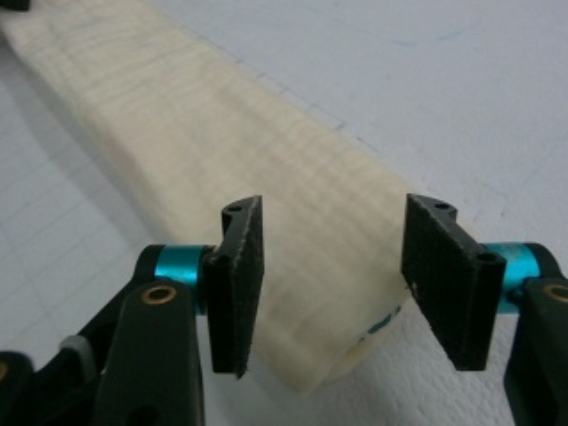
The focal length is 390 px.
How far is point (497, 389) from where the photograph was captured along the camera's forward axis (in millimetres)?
109

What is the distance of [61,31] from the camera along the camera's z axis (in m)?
0.235

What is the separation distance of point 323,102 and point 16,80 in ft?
0.637

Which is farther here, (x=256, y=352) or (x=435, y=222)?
(x=256, y=352)

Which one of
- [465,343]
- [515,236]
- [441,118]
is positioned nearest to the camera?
[465,343]

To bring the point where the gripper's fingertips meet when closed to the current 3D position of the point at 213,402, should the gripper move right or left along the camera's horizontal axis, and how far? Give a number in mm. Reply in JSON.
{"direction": "left", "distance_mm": 34}

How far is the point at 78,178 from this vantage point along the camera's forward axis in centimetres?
18.5

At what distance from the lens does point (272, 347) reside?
0.104m

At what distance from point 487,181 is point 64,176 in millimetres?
188

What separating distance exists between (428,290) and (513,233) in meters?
0.069

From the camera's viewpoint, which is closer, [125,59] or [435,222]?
[435,222]

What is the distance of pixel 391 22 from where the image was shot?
21.3 centimetres

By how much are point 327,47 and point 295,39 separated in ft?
0.067

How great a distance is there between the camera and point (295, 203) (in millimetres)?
148

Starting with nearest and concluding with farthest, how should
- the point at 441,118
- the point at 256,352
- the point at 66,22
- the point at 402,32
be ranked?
1. the point at 256,352
2. the point at 441,118
3. the point at 402,32
4. the point at 66,22

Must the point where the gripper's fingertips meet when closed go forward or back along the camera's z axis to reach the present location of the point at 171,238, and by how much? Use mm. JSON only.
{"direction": "forward", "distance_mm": 40}

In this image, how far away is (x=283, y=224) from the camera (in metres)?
0.143

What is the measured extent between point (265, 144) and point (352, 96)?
51 millimetres

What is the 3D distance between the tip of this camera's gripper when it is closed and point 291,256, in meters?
0.023

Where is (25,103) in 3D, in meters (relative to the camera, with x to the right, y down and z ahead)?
(-0.149, -0.063, 0.226)

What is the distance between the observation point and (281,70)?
0.205 metres

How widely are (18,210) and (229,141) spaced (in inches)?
4.04

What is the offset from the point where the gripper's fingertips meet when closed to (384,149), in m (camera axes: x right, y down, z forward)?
(0.031, -0.033, 0.052)

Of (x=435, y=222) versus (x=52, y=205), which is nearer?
(x=435, y=222)

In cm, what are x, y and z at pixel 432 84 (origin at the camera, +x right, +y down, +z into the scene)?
(7.1, -6.1, 18.2)

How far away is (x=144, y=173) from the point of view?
0.173 m

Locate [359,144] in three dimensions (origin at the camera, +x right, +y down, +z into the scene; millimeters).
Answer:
(33, -30, 168)
